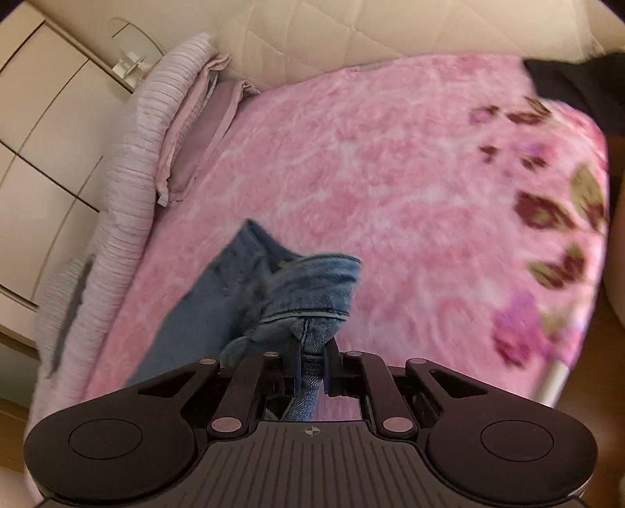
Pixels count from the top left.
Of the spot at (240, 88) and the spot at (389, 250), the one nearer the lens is the spot at (389, 250).
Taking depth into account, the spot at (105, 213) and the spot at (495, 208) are 85.6 cm apart.
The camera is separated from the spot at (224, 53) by 65.0 cm.
